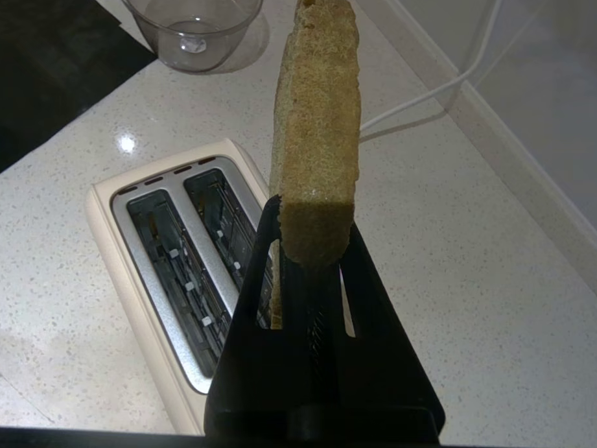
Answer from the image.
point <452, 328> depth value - 47.1 centimetres
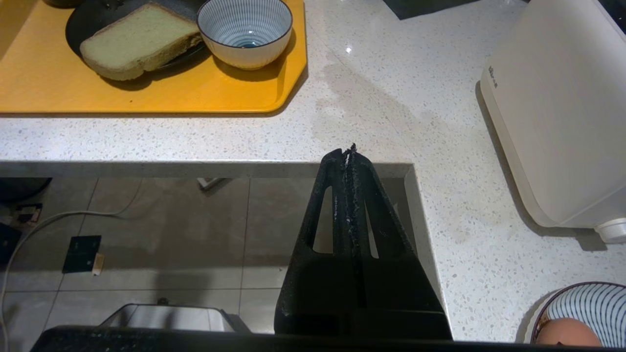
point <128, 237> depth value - 114.2 centimetres
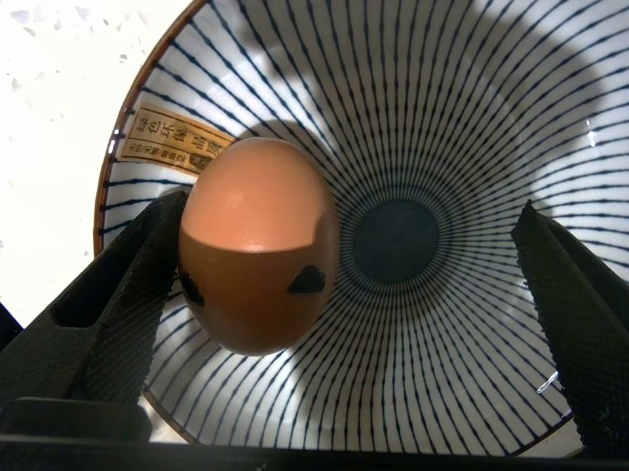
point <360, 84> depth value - 12.7 centimetres
